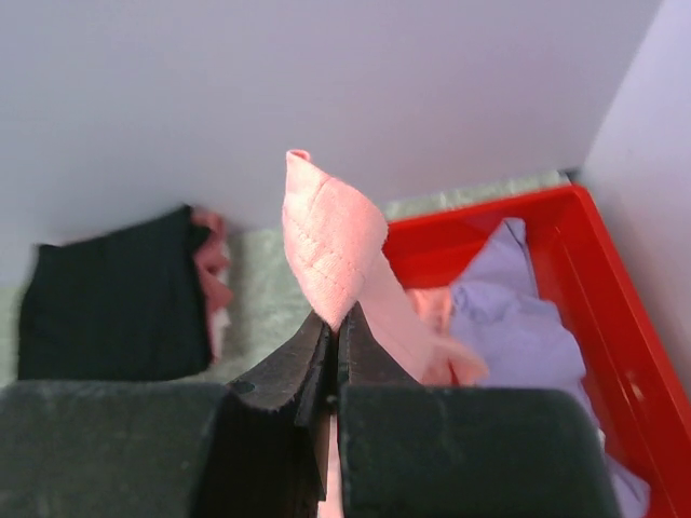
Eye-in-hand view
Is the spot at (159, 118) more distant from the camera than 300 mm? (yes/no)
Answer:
yes
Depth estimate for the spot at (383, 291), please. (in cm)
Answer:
Along the camera's viewing axis, the spot at (383, 291) is 15 cm out.
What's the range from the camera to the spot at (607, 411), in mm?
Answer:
In this image, the depth of the spot at (607, 411) is roughly 471 mm.
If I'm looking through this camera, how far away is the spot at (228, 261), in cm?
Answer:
From the viewpoint of this photo, the spot at (228, 261) is 61 cm away.
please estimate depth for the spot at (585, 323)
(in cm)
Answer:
Seen from the camera, the spot at (585, 323) lies at a depth of 51 cm.
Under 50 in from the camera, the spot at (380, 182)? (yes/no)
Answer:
yes
